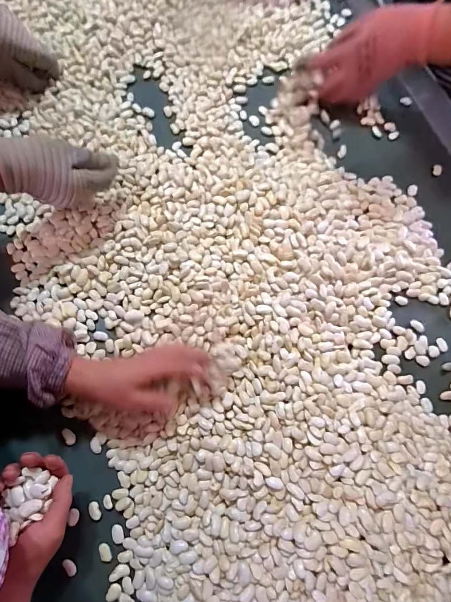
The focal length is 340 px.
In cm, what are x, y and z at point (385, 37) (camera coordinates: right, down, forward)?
(21.0, -34.6, 61.4)

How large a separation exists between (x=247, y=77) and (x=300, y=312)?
1.460ft

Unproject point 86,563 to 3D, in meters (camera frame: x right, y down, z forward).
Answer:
(-0.159, 0.305, 0.317)

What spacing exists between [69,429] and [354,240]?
47.5cm

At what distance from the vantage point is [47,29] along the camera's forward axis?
2.178 feet

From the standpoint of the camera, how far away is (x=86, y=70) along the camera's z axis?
0.64m

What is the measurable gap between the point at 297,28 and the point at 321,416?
684mm

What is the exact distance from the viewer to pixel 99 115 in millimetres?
599

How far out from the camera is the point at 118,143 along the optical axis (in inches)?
22.79

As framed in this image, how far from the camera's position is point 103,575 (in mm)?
315

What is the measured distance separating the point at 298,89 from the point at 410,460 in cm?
58.7

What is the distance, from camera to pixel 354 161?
0.66 metres

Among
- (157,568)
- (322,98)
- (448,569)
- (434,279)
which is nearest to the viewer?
(157,568)

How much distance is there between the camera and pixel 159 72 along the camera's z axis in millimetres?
673

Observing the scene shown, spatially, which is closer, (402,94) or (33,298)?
(33,298)

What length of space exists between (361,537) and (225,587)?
16.2cm

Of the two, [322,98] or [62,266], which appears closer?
[62,266]

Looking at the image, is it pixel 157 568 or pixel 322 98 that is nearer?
pixel 157 568

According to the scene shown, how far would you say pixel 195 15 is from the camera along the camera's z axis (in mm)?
732

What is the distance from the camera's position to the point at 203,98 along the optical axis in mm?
652

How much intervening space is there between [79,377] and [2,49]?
0.52 m

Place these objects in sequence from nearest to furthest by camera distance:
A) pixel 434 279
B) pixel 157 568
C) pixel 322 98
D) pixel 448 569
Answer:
pixel 157 568 < pixel 448 569 < pixel 434 279 < pixel 322 98

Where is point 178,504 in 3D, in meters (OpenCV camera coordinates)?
(-0.055, 0.246, 0.359)
